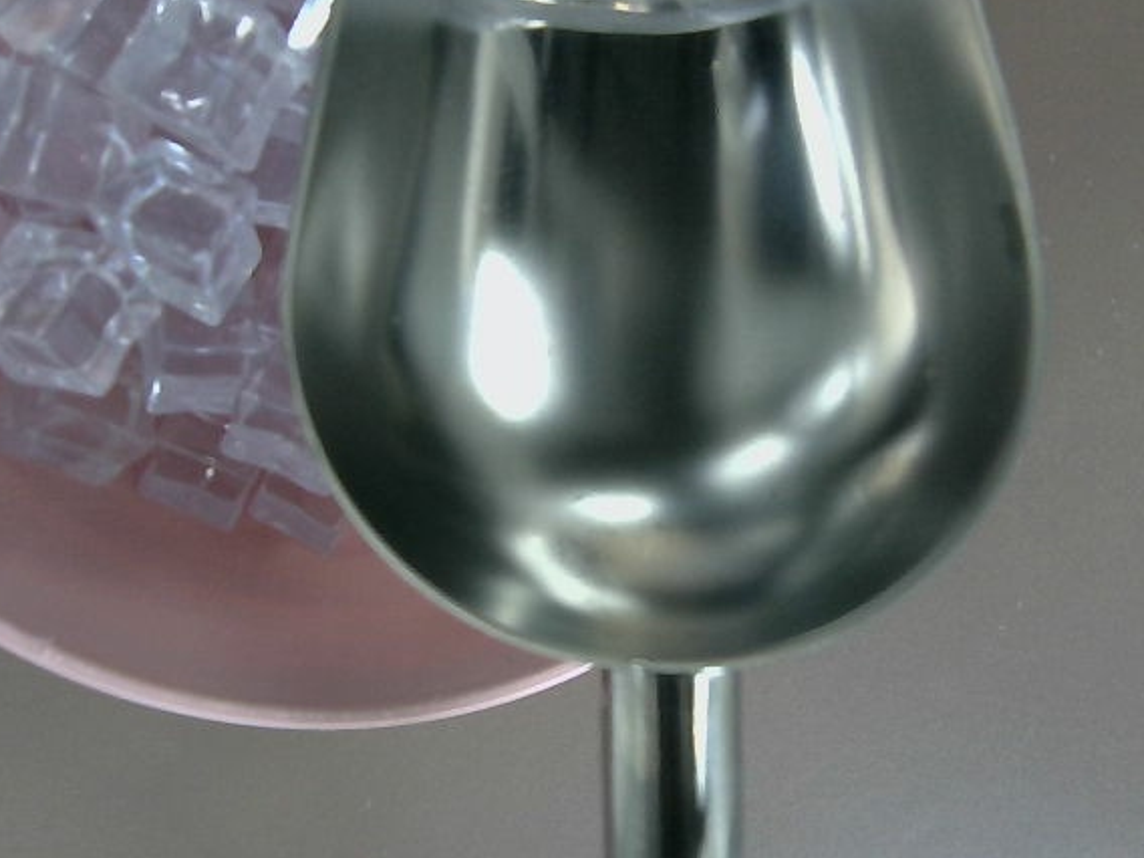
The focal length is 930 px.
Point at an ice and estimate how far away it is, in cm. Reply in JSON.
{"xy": [180, 216], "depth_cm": 19.5}
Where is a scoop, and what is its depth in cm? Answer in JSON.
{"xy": [663, 276], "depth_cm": 16.0}
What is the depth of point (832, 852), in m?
0.282
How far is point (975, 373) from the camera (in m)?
0.169
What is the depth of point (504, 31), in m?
0.164
